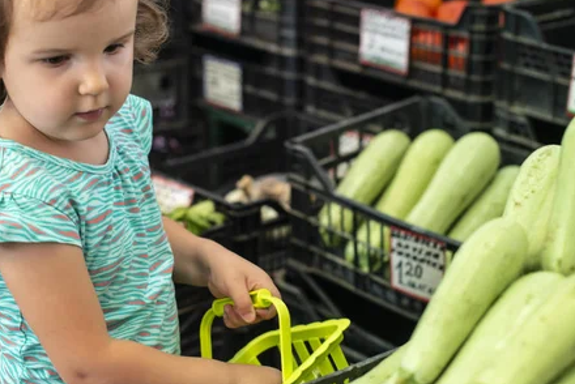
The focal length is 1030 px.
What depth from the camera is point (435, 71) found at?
8.63 ft

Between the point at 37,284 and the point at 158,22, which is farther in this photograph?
the point at 158,22

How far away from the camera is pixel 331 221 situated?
87.9 inches

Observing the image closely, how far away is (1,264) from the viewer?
1340 mm

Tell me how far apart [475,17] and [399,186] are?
477 millimetres

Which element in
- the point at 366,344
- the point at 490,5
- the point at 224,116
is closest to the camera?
the point at 366,344

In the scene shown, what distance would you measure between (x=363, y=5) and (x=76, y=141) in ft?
4.83

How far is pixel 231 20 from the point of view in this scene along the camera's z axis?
130 inches

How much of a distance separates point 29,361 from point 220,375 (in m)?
0.28

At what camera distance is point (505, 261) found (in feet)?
4.16

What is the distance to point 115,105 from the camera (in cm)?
137

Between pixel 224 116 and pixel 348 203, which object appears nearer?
pixel 348 203

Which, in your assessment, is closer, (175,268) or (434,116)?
(175,268)

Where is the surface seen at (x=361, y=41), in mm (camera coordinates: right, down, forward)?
(200, -409, 2795)

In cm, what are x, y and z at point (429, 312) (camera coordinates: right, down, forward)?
(17, 15, 126)

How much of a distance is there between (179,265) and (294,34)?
4.88 ft

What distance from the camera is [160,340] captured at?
1549mm

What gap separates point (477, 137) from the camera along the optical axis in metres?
2.31

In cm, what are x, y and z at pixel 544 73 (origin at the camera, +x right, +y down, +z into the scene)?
(59, -27, 240)

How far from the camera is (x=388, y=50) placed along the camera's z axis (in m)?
2.73

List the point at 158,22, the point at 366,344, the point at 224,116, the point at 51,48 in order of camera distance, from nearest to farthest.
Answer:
the point at 51,48, the point at 158,22, the point at 366,344, the point at 224,116

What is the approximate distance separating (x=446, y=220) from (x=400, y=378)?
109cm

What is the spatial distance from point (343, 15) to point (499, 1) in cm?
43
